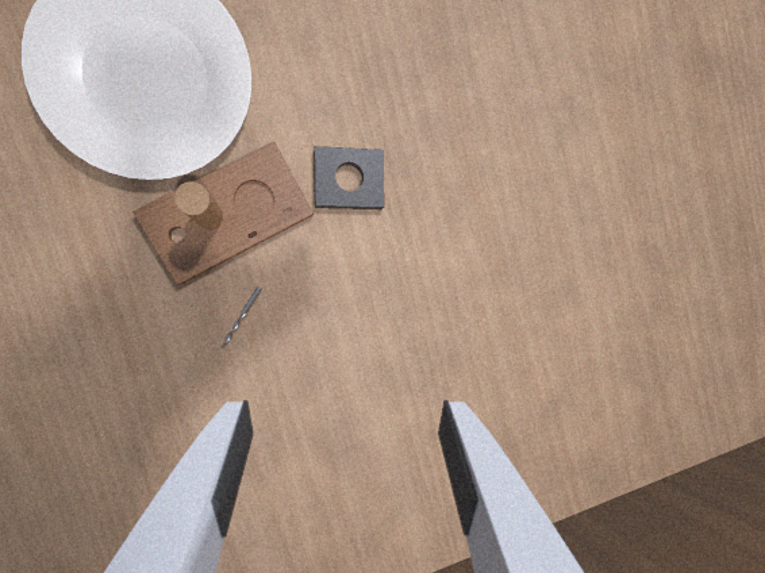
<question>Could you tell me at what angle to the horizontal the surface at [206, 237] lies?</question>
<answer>1°</answer>
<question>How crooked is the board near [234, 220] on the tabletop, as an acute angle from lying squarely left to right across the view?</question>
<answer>29°</answer>
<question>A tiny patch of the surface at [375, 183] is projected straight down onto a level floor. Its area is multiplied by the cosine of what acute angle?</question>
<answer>0°</answer>
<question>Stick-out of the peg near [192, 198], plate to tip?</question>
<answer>7 cm</answer>
